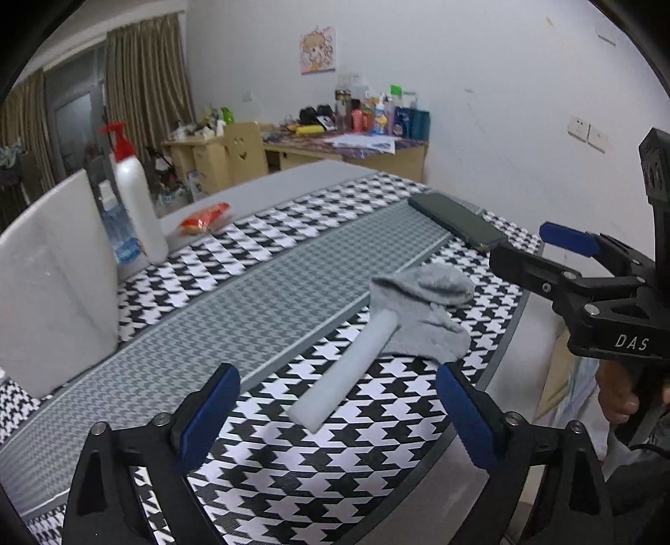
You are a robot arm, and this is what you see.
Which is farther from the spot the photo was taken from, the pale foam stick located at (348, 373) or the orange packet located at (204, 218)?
The orange packet
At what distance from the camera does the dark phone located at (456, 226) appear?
316 mm
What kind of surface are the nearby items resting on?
They are on a table covered with a patterned black, white and grey cloth.
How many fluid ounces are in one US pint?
16 fluid ounces
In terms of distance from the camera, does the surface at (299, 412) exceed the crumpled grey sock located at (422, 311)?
No
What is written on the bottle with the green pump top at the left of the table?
Its pump top is red, and no writing is visible.
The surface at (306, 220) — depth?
348 mm
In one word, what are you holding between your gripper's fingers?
Nothing
